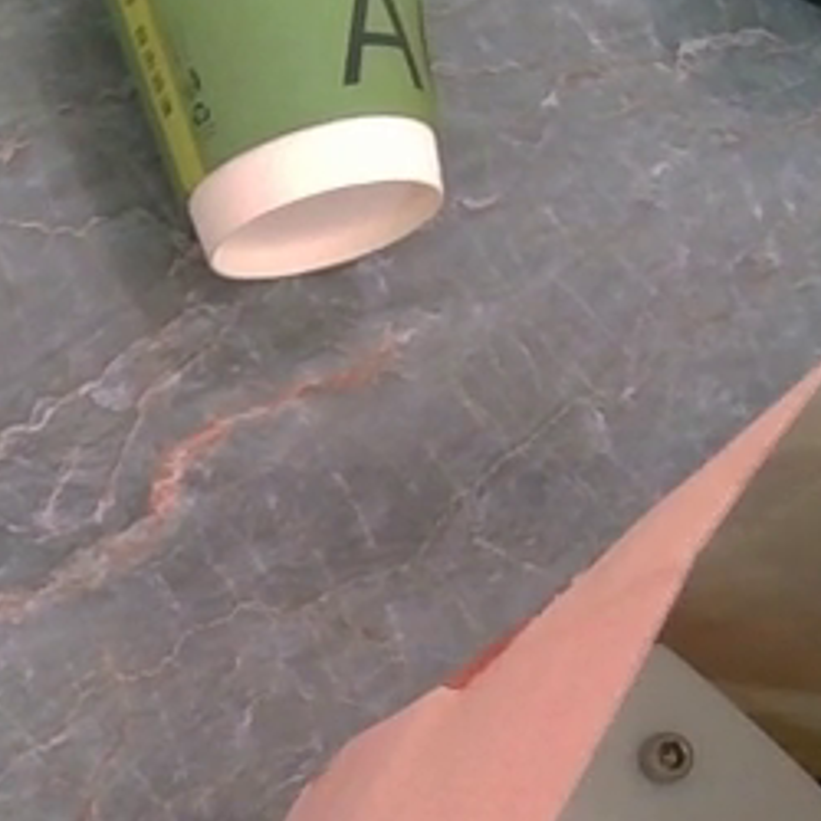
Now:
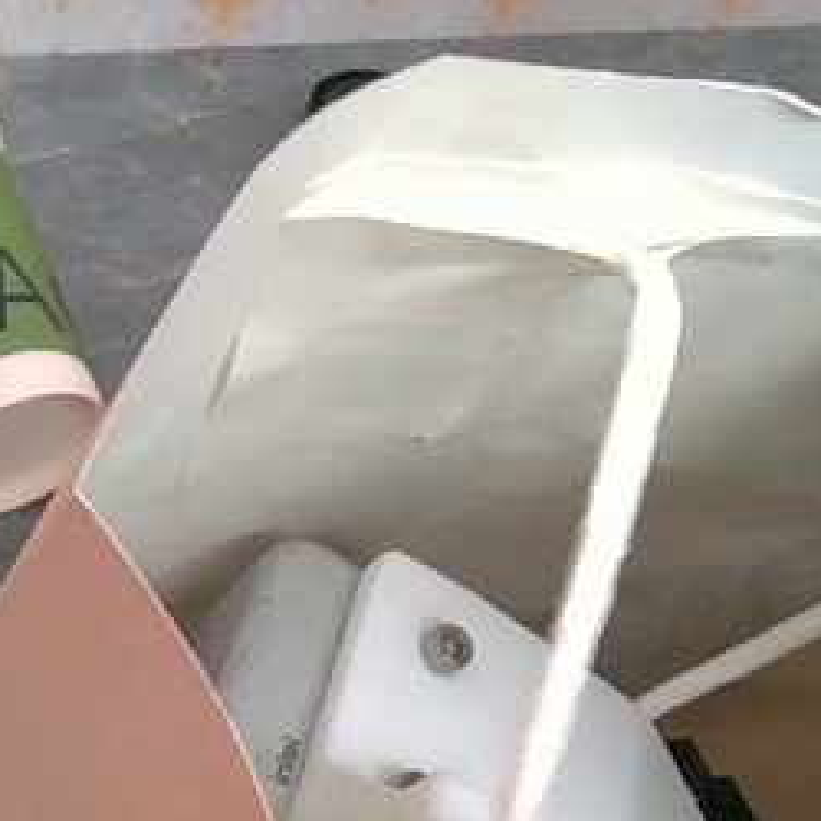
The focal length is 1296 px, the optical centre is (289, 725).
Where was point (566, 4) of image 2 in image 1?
out of view
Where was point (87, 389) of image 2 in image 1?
[429, 169]
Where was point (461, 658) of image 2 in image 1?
moved
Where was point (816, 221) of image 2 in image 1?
out of view
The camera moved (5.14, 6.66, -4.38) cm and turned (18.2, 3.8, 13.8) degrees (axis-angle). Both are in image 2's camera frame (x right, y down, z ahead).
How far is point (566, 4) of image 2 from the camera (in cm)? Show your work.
In image 1: out of view, so can't triangulate
Estimated depth ≈ 62.1 cm
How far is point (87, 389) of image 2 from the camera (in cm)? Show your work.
In image 1: (429, 169)
Lens distortion: small
With the camera's turn undone = (429, 169) rotated by (-18.2, -3.8, -13.8) degrees = (257, 603)
Shift in y = 603 - 389 = 214 px
Pixels from centre = 603 - 725 = -122 px
Depth = (focal length × move down - pixels from centre × move ahead) / shift = (1296 × 6.66 - (-122) × (-4.38)) / 214 = (8631.36 - 534.36) / 214 = 8097 / 214 = 37.8 cm
